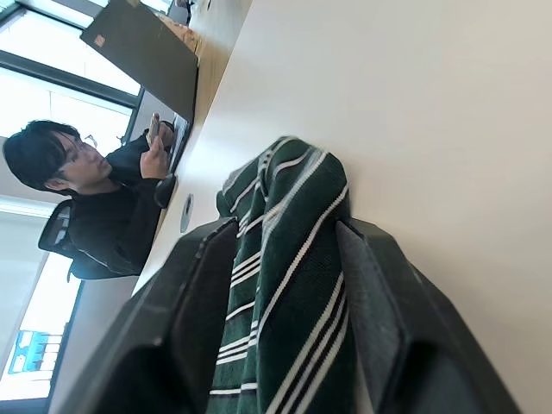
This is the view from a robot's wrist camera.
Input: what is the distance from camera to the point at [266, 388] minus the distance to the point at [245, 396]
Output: -24 mm
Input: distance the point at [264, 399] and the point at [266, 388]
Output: 3 mm
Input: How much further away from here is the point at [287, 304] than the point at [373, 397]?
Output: 27 mm
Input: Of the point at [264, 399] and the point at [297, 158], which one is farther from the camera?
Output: The point at [297, 158]
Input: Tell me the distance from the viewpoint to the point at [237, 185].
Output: 187 mm
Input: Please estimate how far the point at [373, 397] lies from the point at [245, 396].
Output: 65 mm
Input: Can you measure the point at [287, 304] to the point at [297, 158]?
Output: 67 mm
